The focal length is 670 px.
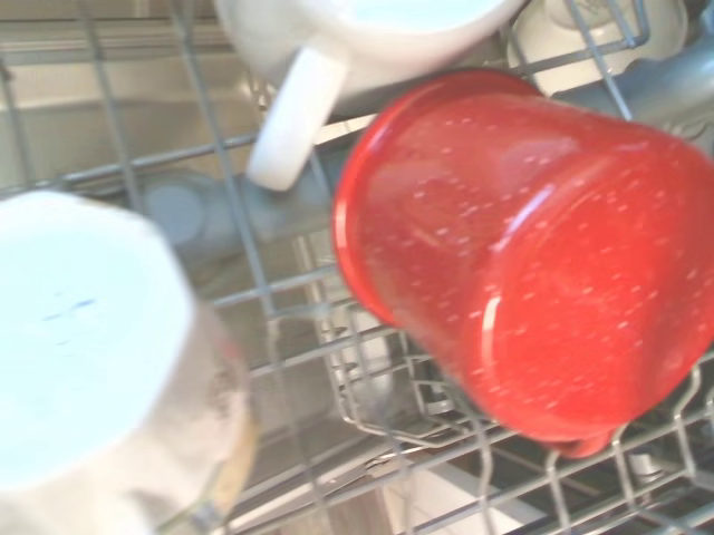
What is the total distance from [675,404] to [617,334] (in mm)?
156

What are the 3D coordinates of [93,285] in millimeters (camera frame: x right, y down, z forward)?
(-54, 3, 132)

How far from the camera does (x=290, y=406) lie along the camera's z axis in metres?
0.58

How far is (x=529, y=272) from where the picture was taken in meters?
0.15

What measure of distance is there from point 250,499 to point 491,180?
1.533ft

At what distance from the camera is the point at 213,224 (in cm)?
23.8

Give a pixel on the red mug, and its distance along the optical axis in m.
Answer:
[524,246], 0.145 m

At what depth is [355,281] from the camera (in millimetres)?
213

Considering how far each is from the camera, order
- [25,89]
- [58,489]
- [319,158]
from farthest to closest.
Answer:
[25,89], [319,158], [58,489]

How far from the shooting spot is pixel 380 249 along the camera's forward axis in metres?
0.19

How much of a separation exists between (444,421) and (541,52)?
34.1 cm

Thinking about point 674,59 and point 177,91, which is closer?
point 674,59

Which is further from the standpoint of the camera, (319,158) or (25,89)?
(25,89)

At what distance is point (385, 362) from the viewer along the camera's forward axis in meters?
0.63

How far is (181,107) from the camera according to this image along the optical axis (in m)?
0.55

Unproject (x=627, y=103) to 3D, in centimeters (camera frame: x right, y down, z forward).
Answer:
(10.7, -6.9, 27.8)

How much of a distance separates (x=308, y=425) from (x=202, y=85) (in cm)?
38.5

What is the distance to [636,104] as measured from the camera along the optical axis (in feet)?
0.91
